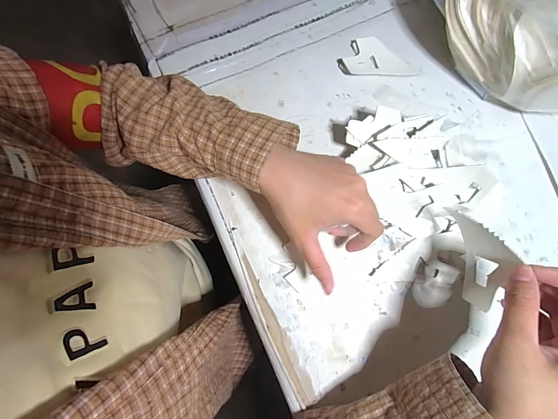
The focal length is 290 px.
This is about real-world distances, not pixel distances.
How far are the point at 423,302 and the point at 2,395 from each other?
0.331 metres

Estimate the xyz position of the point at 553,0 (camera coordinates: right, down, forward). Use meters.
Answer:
(0.231, -0.176, 0.247)

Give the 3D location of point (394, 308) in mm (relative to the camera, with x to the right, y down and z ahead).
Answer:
(121, 104, 307)

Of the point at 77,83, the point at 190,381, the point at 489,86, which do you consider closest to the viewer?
the point at 190,381

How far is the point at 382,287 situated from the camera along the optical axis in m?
0.308

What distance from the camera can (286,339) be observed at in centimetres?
29.8

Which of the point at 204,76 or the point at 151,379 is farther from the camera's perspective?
the point at 204,76

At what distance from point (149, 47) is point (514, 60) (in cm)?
39.5

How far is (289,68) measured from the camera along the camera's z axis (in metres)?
0.355

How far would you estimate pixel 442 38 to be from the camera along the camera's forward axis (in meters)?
0.364

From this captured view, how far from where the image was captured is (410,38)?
367mm

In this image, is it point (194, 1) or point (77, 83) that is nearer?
point (77, 83)

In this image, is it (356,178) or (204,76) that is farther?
(204,76)

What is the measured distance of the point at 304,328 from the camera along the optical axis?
0.985ft

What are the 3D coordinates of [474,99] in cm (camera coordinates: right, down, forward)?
(23.2, -13.1, 34.8)

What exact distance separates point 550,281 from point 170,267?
31.3cm

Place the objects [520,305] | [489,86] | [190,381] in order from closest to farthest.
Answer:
[520,305] → [190,381] → [489,86]

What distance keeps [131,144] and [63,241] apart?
0.445 ft

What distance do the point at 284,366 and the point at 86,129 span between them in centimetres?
30.6

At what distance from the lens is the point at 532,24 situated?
257 millimetres

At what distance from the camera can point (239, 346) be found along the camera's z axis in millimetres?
441

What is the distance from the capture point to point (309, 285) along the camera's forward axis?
0.306 m

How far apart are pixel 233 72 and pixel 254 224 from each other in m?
0.188
